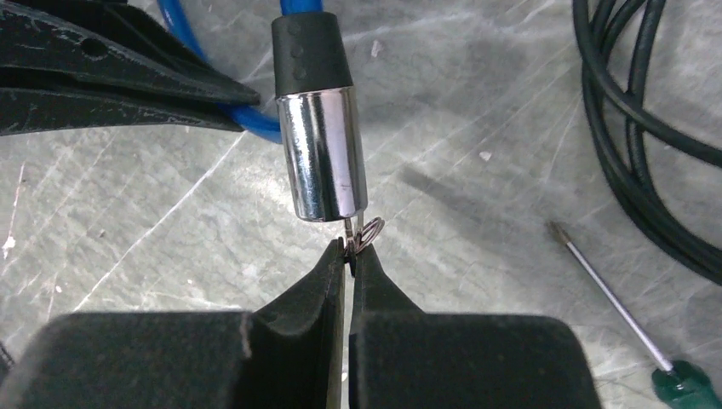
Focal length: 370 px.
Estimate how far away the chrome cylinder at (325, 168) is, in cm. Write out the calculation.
Actual size ~ 3.9 cm
Opposite edges: (315, 91), (333, 220)
Apparent size = sqrt((333 - 315)**2 + (220 - 91)**2) = 130 px
Distance = focal length * actual size / apparent size = 370 * 3.9 / 130 = 11.1 cm
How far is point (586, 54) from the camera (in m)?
0.137
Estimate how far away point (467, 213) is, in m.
0.181
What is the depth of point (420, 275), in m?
0.195
